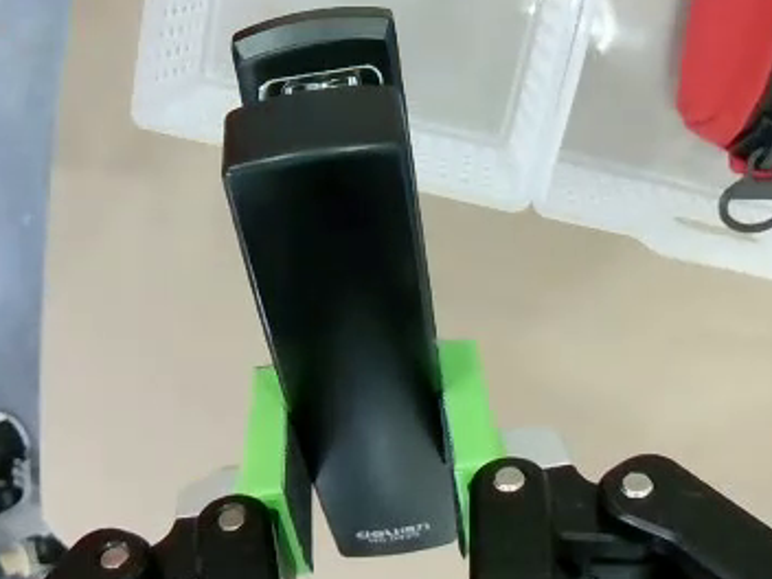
What would you say the width of the black stapler is? Answer in cm. Tell me briefly.
Measured across, the black stapler comes to 2.5 centimetres.
